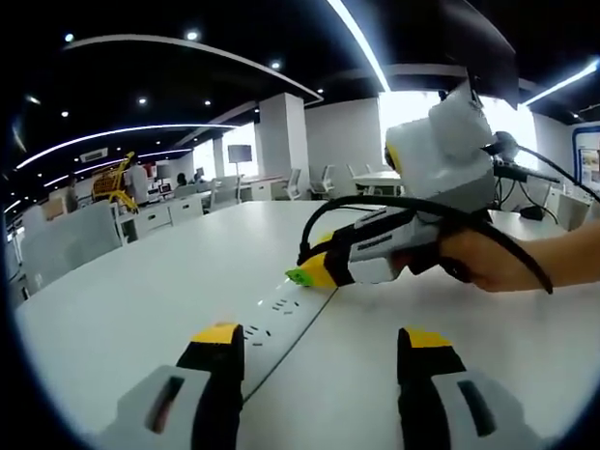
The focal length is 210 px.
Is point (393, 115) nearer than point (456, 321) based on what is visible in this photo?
No

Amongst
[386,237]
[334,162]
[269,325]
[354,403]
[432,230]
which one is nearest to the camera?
[354,403]

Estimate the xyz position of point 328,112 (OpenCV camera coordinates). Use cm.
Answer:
(65.7, -274.8, 440.5)

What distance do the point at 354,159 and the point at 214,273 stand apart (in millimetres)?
4647

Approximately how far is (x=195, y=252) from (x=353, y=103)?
4.859 m

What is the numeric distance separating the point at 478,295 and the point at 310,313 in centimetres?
17.5

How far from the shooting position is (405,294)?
0.582 ft

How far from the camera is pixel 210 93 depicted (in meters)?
3.158

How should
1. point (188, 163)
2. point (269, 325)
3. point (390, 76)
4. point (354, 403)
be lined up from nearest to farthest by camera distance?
point (354, 403), point (269, 325), point (390, 76), point (188, 163)

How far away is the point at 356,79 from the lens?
328.7cm

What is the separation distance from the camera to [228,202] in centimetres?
237.5

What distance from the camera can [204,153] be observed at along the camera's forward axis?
20.048 feet

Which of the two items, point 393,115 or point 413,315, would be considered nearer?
point 413,315

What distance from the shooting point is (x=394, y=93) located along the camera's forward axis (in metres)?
3.399

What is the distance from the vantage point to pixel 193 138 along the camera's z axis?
5.636 metres

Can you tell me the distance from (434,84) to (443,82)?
9.09 inches

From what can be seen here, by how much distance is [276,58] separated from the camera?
2.441 meters

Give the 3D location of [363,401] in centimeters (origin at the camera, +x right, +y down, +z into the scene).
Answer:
(3.5, 10.4, 8.2)

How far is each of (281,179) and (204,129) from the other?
3880 mm

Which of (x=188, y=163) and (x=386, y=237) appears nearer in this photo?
(x=386, y=237)

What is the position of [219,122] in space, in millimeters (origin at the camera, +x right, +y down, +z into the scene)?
(-2335, -2921, 4982)

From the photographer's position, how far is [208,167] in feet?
20.201

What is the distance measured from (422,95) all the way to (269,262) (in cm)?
468.7
